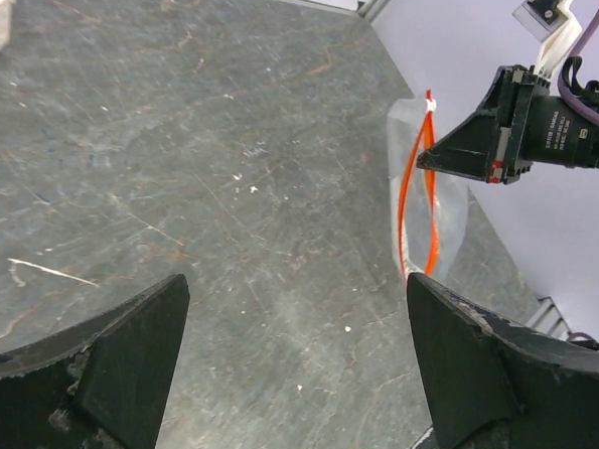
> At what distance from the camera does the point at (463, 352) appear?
Around 0.095 m
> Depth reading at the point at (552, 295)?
Around 0.765 m
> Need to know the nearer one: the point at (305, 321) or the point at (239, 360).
The point at (239, 360)
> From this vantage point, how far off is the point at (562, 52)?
Around 0.332 m
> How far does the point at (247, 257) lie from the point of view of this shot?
Around 0.435 m
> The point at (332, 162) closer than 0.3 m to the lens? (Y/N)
N
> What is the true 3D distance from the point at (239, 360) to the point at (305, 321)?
Around 0.092 m
